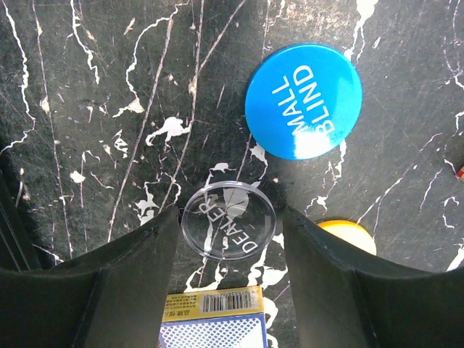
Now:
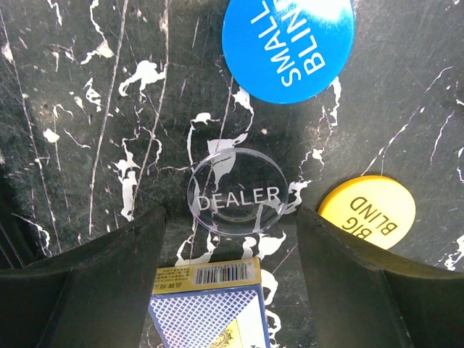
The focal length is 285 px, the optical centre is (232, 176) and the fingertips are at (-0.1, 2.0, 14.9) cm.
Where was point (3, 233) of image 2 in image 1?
[24, 261]
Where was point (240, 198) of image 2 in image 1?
[250, 236]
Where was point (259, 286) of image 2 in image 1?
[262, 314]
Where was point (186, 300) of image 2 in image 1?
[194, 327]
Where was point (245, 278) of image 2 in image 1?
[249, 306]
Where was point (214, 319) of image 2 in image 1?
[218, 343]
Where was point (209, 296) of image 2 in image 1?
[216, 323]
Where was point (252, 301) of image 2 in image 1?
[255, 327]
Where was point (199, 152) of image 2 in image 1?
[215, 196]
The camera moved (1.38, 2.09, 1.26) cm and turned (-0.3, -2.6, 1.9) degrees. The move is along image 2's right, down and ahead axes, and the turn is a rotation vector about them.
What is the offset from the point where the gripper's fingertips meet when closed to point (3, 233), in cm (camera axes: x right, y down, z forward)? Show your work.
Same point in image 1: (24, 261)
Lens distortion: small
With the camera's turn undone = (24, 261) rotated by (0.3, 2.6, -1.9) degrees = (46, 263)
Shift in x = 46 - 3 = 43 px
Pixels from centre = 46 - 232 = -186 px
Depth = (focal length * move right - pixels from centre * move ahead) / shift = (285 * 1.38 - (-186) * 1.26) / 43 = (393.3 - (-234.36)) / 43 = 627.66 / 43 = 14.6 cm
Right of the camera ~ -11.9 cm
Down from the camera ~ 3.0 cm
Offset = (right, down, depth) - fingertips = (-11.9, 3.0, 14.6) - (-0.1, 2.0, 14.9) = (-11.8, 1.0, -0.3) cm
Between the fingers? no
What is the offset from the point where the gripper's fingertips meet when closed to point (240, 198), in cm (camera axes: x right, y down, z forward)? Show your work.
Same point in image 1: (250, 236)
Lens distortion: small
With the camera's turn undone = (250, 236) rotated by (0.3, 2.6, -1.9) degrees = (265, 234)
Shift in y = 234 - 198 = 36 px
Pixels from centre = 234 - 176 = 58 px
Depth = (focal length * move down - pixels from centre * move ahead) / shift = (285 * 2.09 - 58 * 1.26) / 36 = (595.65 - 73.08) / 36 = 522.57 / 36 = 14.5 cm
Right of the camera = (x - centre x) * depth / focal length = (240 - 232) * 14.5 / 285 = 0.4 cm
Down from the camera = (y - centre y) * depth / focal length = (198 - 176) * 14.5 / 285 = 1.1 cm
Offset = (right, down, depth) - fingertips = (0.4, 1.1, 14.5) - (-0.1, 2.0, 14.9) = (0.5, -0.9, -0.4) cm
Between the fingers? yes
